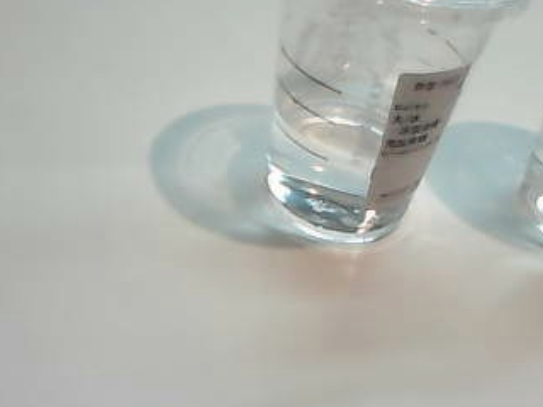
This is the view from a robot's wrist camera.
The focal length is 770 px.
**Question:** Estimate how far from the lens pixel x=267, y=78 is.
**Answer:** Approximately 0.417m.

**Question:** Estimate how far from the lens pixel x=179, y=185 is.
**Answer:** Approximately 0.338m.

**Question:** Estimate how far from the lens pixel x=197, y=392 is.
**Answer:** Approximately 0.262m.

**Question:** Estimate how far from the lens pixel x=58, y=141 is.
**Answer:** Approximately 0.348m.

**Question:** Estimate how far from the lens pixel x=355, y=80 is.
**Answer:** Approximately 0.269m.

